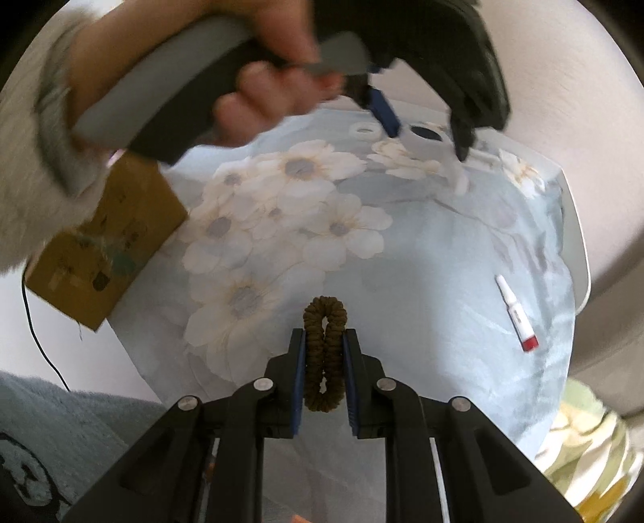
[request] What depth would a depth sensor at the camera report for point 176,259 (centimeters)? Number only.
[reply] 20.0
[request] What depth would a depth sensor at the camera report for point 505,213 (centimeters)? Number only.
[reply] 18.2
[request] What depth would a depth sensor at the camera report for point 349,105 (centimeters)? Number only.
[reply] 29.6
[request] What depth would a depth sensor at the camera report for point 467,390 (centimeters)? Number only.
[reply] 11.8
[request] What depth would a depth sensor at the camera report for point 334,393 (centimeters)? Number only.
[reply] 10.9
